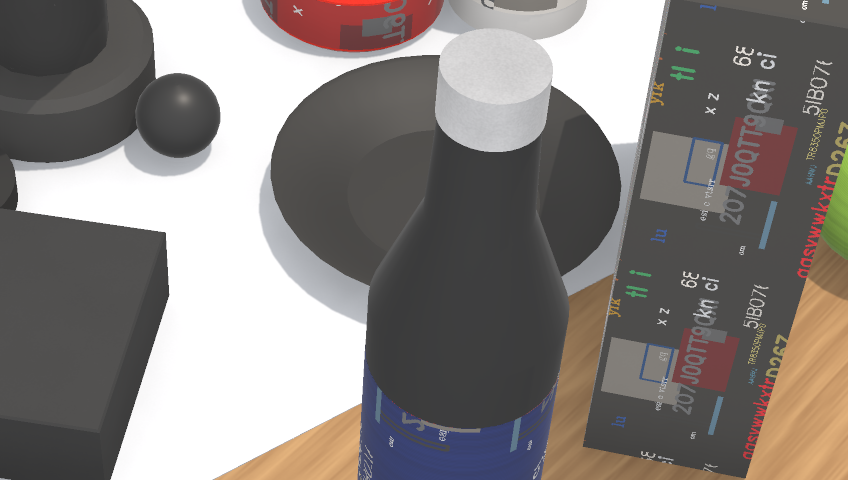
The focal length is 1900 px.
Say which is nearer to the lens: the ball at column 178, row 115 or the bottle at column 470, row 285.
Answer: the bottle
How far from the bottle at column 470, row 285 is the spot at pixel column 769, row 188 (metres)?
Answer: 0.117 m
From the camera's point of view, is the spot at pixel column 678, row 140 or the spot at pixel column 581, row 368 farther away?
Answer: the spot at pixel column 581, row 368
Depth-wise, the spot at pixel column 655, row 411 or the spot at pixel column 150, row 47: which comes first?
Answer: the spot at pixel column 655, row 411
